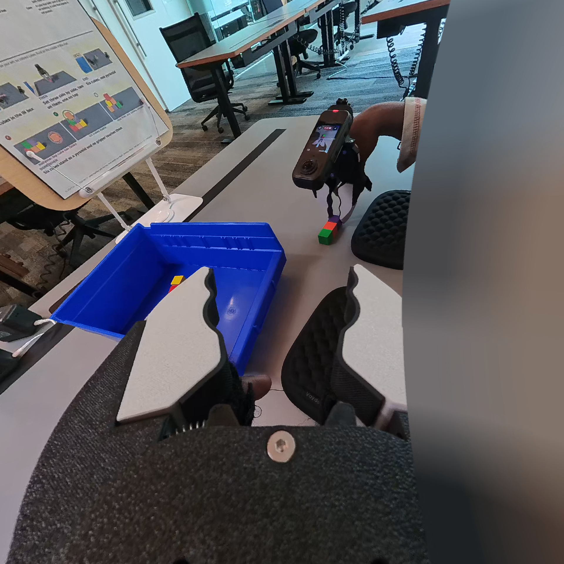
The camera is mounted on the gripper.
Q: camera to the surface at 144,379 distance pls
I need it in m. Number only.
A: 0.068
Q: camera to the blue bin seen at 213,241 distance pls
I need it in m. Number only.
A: 0.421
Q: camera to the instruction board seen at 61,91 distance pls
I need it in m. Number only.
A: 0.431
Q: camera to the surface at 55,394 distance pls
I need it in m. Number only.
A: 0.388
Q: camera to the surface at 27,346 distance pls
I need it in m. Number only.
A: 0.463
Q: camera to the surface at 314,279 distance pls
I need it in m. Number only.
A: 0.400
